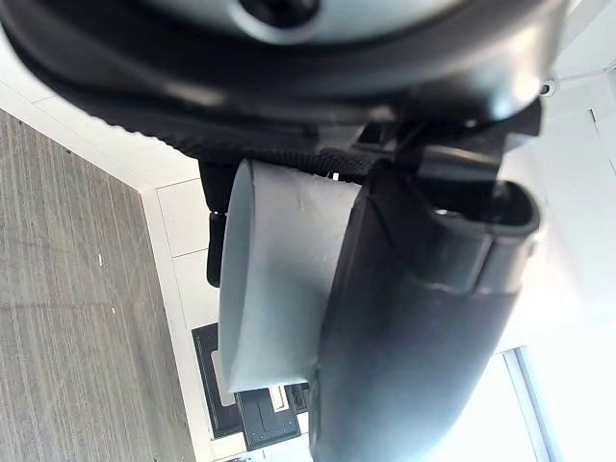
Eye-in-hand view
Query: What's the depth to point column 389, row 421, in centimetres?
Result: 6.8 centimetres.
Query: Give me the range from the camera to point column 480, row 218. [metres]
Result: 0.061 metres.
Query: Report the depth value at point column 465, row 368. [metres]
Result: 0.062 metres.
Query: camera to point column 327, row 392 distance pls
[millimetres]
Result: 77 millimetres.
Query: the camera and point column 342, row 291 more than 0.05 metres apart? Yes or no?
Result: Yes.
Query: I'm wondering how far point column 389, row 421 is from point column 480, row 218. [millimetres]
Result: 50 millimetres.
